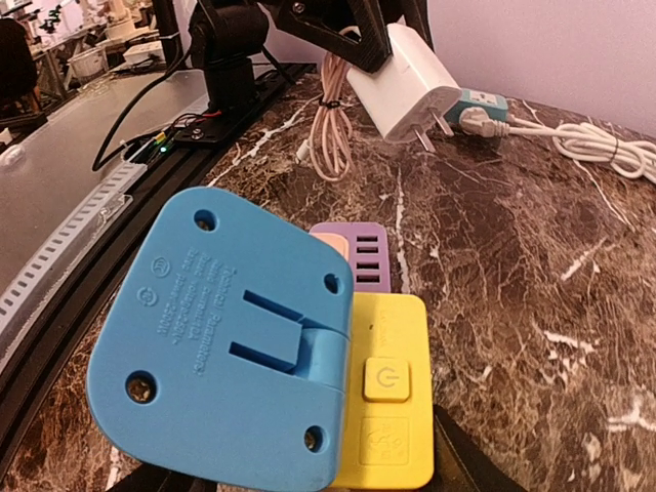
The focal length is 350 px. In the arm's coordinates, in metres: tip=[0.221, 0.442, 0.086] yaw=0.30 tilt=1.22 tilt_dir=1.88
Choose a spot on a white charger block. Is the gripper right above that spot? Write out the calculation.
White charger block: pixel (413, 91)
Spot straight below the gripper: (319, 425)
Error right in the image ≈ 0.042 m
Error up in the image ≈ 0.111 m
Image right, in the arm's axes = (cos(yaw), sin(yaw)) = (cos(0.30), sin(0.30)) = (0.955, 0.296)
Image up, in the arm's axes = (-sin(yaw), cos(yaw)) = (-0.296, 0.955)
Move = error right × image right + error up × image up = 0.042 × (0.955, 0.296) + 0.111 × (-0.296, 0.955) = (0.007, 0.118) m
Target = tip + move = (0.221, 0.442) + (0.007, 0.118) = (0.228, 0.560) m
Length of the move = √(0.007² + 0.118²) = 0.118 m
Lined up (within 0.02 m)? 0.118 ≥ 0.02, so no
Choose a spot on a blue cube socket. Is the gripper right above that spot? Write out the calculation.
Blue cube socket: pixel (217, 374)
Spot straight below the gripper: (319, 425)
Error right in the image ≈ -0.018 m
Error up in the image ≈ -0.003 m
Image right, in the arm's axes = (cos(yaw), sin(yaw)) = (cos(0.30), sin(0.30)) = (0.955, 0.296)
Image up, in the arm's axes = (-sin(yaw), cos(yaw)) = (-0.296, 0.955)
Move = error right × image right + error up × image up = -0.018 × (0.955, 0.296) + (-0.003) × (-0.296, 0.955) = (-0.016, -0.008) m
Target = tip + move = (0.221, 0.442) + (-0.016, -0.008) = (0.205, 0.434) m
Length of the move = √((-0.016)² + (-0.008)²) = 0.018 m
Lined up (within 0.02 m)? 0.018 < 0.02, so yes
